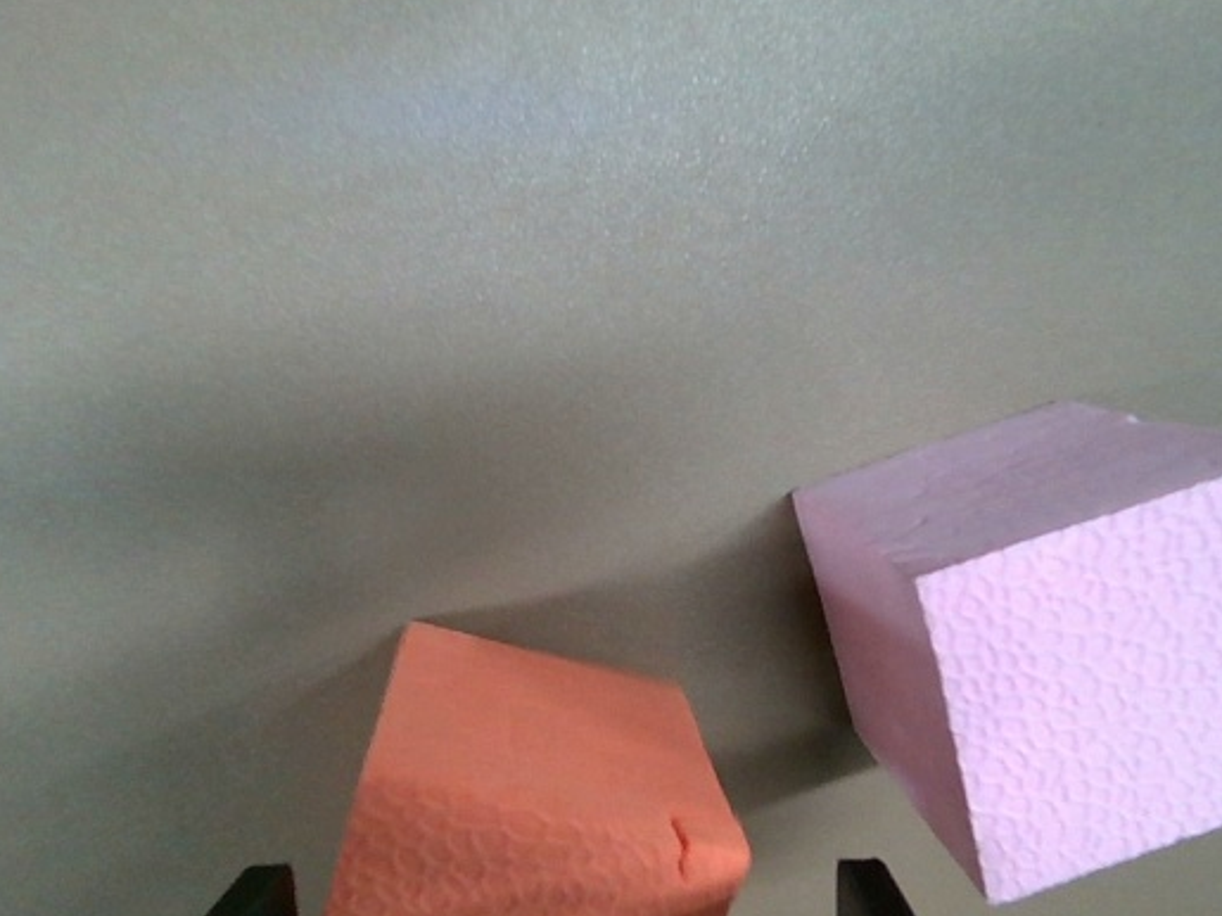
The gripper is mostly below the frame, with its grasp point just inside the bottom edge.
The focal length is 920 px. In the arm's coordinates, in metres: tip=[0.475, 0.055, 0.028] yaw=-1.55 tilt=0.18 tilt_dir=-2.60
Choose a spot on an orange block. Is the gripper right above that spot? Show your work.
Orange block: at (546, 855)
Where the gripper would land: (568, 874)
Error right in the picture ≈ -0.004 m
Error up in the picture ≈ 0.024 m
Picture right, in the arm's axes = (cos(yaw), sin(yaw)) = (cos(-1.55), sin(-1.55)) = (0.021, -1.000)
Picture up, in the arm's axes = (-sin(yaw), cos(yaw)) = (1.000, 0.021)
Move = error right · picture right + error up · picture up = -0.004 · (0.021, -1.000) + 0.024 · (1.000, 0.021) = (0.024, 0.005) m
Target = tip + move = (0.475, 0.055) + (0.024, 0.005) = (0.499, 0.060) m
Length of the move = √(0.024² + 0.005²) = 0.025 m
Lined up (within 0.02 m)? 0.025 ≥ 0.02, so no
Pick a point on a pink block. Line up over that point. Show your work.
Pink block: at (1068, 589)
Where the gripper would land: (568, 874)
Error right in the picture ≈ 0.073 m
Error up in the picture ≈ 0.058 m
Picture right, in the arm's axes = (cos(yaw), sin(yaw)) = (cos(-1.55), sin(-1.55)) = (0.021, -1.000)
Picture up, in the arm's axes = (-sin(yaw), cos(yaw)) = (1.000, 0.021)
Move = error right · picture right + error up · picture up = 0.073 · (0.021, -1.000) + 0.058 · (1.000, 0.021) = (0.060, -0.072) m
Target = tip + move = (0.475, 0.055) + (0.060, -0.072) = (0.535, -0.017) m
Length of the move = √(0.060² + (-0.072)²) = 0.094 m
Lined up before moving (within 0.02 m)? 0.094 ≥ 0.02, so no
